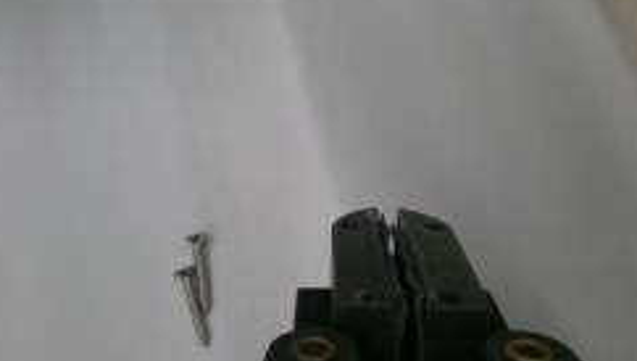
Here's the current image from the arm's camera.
The actual distance between pixel (456, 198) and pixel (153, 193) is close to 3.9 inches.
Between pixel (625, 64) and pixel (11, 343), the distance is 8.7 inches.
Pixel (456, 198) lies at roughly 7.1 inches from the camera.
The depth of pixel (11, 343) is 7.1 inches.
Seen from the camera, pixel (153, 193) lies at a depth of 7.6 inches.
From where the picture was taken, pixel (143, 122) is about 8.1 inches away.
